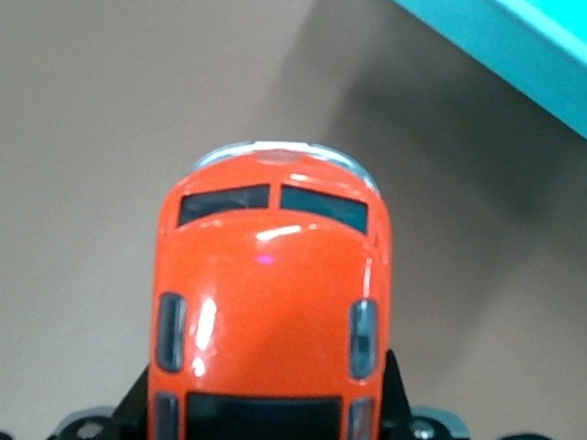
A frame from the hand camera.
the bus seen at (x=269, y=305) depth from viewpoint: 0.10 metres.
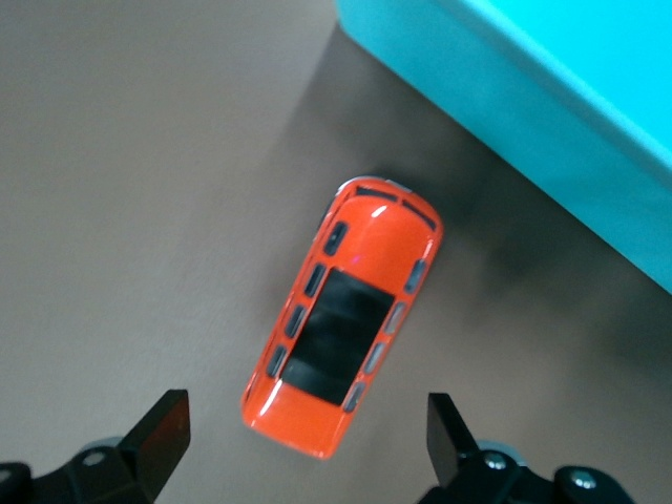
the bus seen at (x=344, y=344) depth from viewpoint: 0.16 metres.
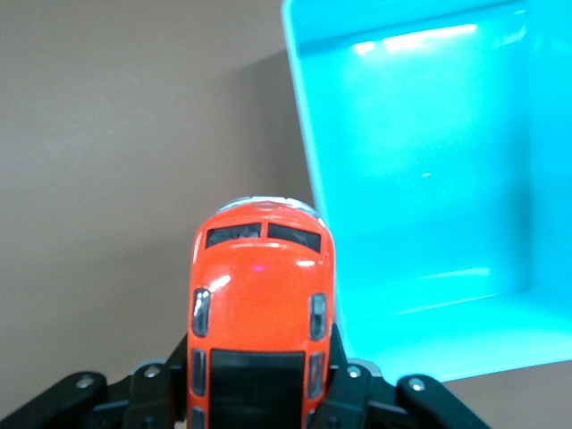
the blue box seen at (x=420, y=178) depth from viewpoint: 0.35 metres.
